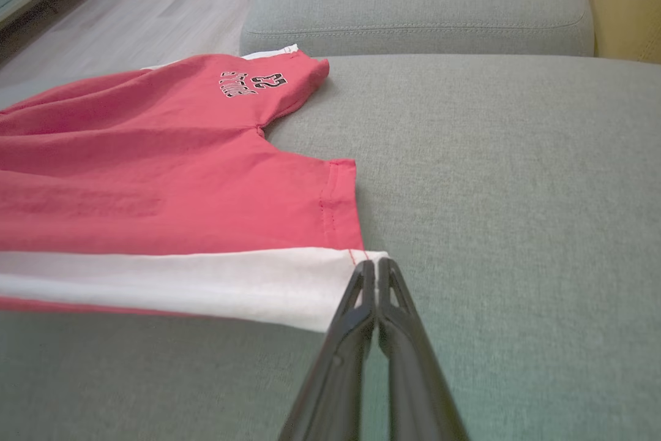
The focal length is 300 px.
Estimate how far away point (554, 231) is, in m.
0.188
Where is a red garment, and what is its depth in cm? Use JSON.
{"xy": [134, 167], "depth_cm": 21.5}
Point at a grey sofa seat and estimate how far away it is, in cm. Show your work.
Pixel: (335, 26)
Edge pixels: (243, 28), (592, 28)
Span in pixels = 592 − 243 = 349 px
Real span ≈ 52.4 cm
Depth = focal length × real span ÷ span in pixels = 300 × 52.4 ÷ 349 = 45.0 cm
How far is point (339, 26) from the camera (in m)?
0.443
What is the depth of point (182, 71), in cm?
29.2
